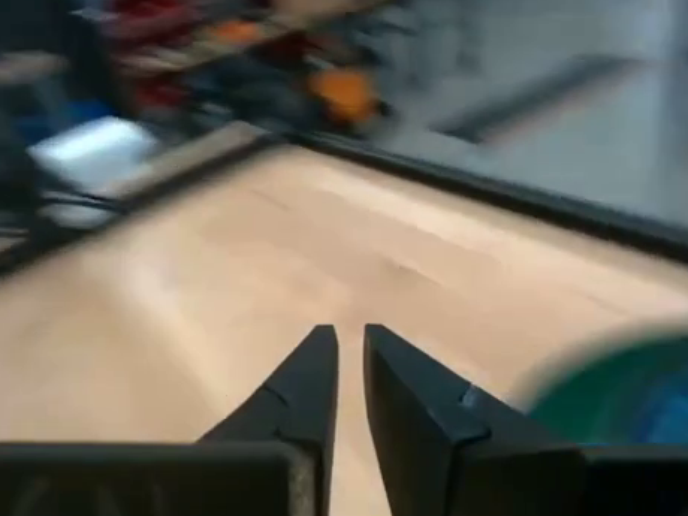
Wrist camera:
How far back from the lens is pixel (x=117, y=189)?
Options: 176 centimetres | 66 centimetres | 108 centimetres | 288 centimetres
66 centimetres
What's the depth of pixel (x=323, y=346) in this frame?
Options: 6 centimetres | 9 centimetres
9 centimetres
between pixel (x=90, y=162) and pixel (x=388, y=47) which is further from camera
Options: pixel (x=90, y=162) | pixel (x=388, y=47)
pixel (x=388, y=47)
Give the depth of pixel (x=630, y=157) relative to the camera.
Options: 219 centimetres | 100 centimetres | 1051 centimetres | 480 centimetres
219 centimetres
